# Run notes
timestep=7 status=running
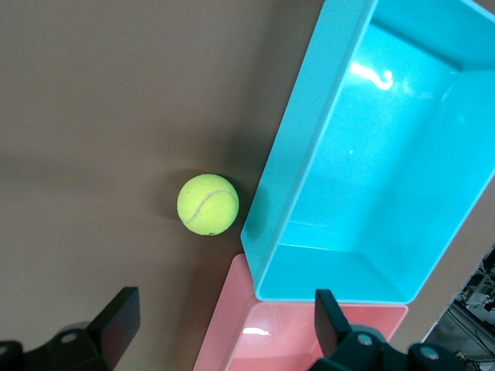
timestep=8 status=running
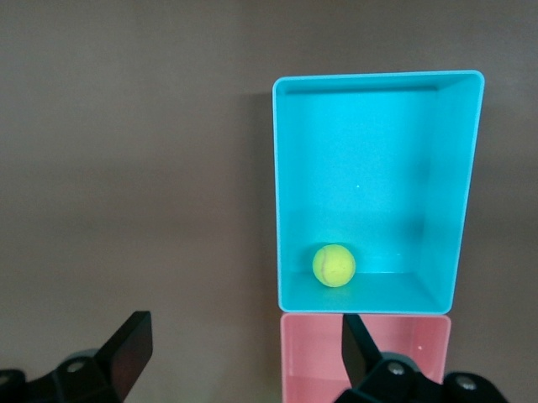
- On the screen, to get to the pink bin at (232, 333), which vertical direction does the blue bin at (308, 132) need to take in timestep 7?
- Down.
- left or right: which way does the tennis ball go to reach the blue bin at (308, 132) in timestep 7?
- Right.
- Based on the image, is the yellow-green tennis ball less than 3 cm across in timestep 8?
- No.
